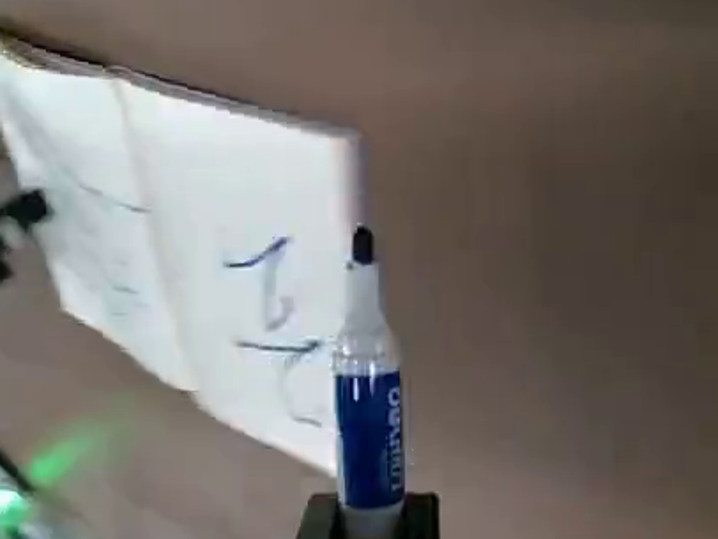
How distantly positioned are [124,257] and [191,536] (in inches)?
13.40

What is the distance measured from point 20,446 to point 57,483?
71 mm

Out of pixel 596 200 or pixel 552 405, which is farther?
pixel 552 405

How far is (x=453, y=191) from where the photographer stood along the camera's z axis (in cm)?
25.1

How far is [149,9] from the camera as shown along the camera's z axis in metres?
0.311

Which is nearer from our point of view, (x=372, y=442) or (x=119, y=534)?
(x=372, y=442)

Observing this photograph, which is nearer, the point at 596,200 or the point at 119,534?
the point at 596,200

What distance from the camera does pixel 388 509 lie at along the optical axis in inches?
5.31

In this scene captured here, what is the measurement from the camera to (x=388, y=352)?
133mm

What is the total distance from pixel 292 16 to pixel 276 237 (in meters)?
0.100

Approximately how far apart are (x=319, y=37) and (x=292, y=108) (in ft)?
0.116

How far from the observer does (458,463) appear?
328mm

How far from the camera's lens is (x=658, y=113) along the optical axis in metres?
0.190

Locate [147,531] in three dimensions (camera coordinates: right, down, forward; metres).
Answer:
(-0.216, 0.270, 0.716)

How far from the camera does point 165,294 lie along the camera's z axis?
402 mm

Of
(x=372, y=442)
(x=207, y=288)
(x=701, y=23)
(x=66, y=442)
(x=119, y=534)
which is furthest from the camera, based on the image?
(x=119, y=534)

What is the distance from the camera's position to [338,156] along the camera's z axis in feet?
0.888

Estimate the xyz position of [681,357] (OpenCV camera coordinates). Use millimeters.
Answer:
(109, 30, 222)

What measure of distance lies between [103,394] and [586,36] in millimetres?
519

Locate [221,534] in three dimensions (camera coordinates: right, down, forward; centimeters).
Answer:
(-11.5, 22.4, 58.2)

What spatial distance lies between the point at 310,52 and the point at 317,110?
23 mm

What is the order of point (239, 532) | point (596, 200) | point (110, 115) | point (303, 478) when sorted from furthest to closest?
1. point (239, 532)
2. point (303, 478)
3. point (110, 115)
4. point (596, 200)

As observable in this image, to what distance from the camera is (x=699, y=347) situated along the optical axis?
215 millimetres
